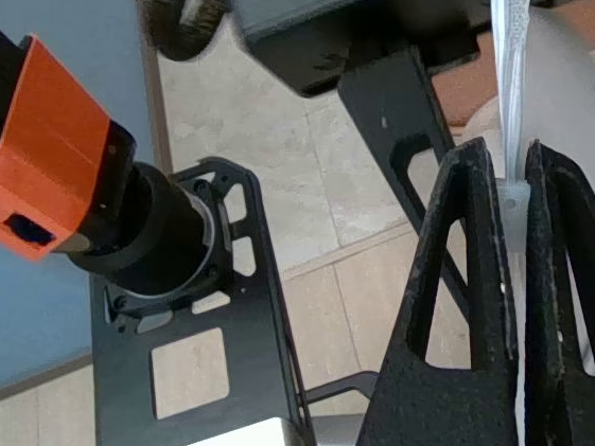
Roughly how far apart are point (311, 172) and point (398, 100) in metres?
1.260

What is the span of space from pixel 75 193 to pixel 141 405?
206 mm

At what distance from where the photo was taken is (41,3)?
56.18 inches

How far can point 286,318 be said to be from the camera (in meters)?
0.567

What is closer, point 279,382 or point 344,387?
point 279,382

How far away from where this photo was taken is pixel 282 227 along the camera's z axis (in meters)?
1.408

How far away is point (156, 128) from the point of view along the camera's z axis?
1.639 metres

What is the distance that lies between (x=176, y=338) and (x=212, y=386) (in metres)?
0.053

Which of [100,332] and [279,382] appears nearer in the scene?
[279,382]

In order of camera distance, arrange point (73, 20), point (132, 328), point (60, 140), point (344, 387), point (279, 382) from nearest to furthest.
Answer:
point (60, 140)
point (279, 382)
point (132, 328)
point (344, 387)
point (73, 20)

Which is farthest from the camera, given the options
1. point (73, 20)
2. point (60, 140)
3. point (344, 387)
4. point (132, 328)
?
point (73, 20)

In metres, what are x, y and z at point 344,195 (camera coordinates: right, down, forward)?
(0.095, -0.058, 1.360)

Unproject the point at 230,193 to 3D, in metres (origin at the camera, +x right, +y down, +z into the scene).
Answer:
(-0.055, -0.028, 0.623)

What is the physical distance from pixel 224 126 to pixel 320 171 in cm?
30.2

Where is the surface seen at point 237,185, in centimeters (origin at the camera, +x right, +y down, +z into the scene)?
(-5.0, -3.5, 62.4)

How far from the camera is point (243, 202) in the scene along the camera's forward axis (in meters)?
0.616

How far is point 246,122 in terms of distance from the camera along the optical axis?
61.84 inches

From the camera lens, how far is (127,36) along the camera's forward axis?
1.695 metres

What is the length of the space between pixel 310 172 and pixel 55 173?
1.034 meters

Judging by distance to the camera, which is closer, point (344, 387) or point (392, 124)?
point (392, 124)

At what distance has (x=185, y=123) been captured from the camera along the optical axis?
1.666m

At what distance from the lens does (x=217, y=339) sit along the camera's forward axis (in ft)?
1.858

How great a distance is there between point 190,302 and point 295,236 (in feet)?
2.640
